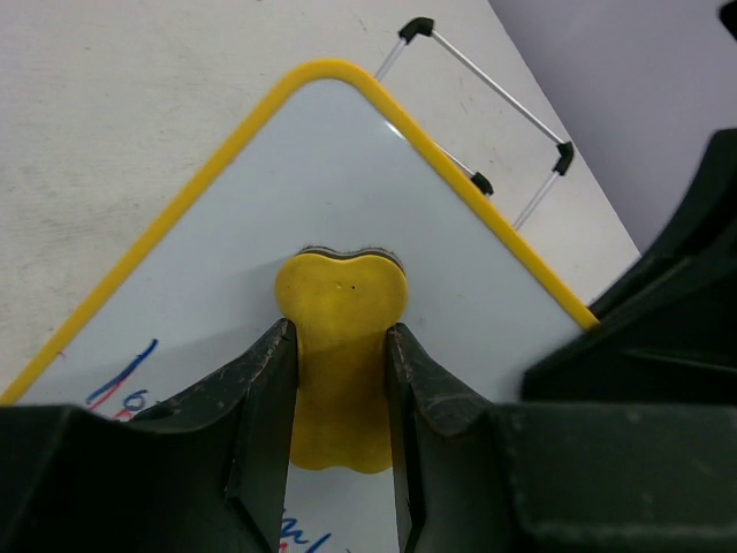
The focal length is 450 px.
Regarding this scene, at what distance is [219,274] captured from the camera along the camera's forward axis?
0.15m

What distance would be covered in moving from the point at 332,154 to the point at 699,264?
120 millimetres

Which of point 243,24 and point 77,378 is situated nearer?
point 77,378

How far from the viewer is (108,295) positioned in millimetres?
146

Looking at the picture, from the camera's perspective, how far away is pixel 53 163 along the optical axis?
0.806ft

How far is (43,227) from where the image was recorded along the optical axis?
0.23 m

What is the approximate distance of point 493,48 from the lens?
1.893 feet

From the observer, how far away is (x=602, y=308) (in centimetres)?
15.6

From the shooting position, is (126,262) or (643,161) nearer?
(126,262)

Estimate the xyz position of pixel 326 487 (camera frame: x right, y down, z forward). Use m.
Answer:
(-0.012, 0.074, 0.162)

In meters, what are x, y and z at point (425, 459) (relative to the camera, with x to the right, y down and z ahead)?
(0.010, 0.026, 0.065)

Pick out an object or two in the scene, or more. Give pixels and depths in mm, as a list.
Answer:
- eraser (342, 310): 134 mm

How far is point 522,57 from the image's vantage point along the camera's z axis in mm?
654

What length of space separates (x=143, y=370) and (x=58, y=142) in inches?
6.98

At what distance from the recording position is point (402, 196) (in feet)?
0.47

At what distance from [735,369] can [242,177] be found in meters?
0.16

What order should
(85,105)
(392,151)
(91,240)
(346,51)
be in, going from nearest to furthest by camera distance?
(392,151) → (91,240) → (85,105) → (346,51)

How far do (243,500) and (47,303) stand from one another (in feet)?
0.62
